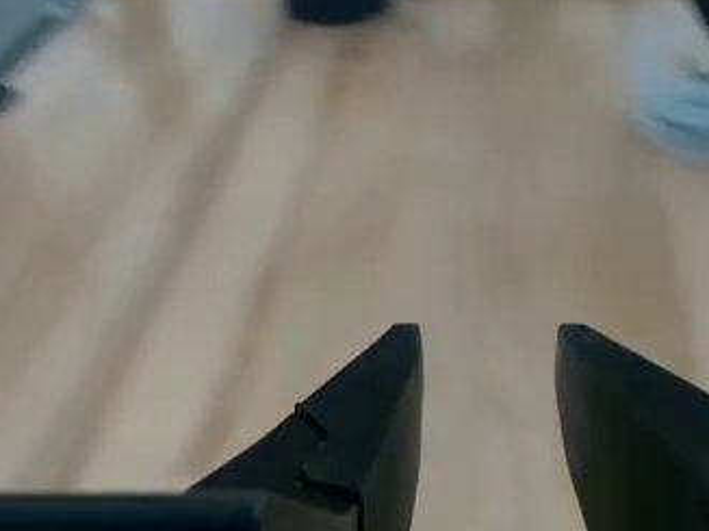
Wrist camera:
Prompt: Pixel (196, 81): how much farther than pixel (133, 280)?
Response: 12.8 cm

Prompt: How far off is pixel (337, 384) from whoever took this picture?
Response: 8.3 cm

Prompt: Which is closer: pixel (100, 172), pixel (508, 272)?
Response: pixel (508, 272)

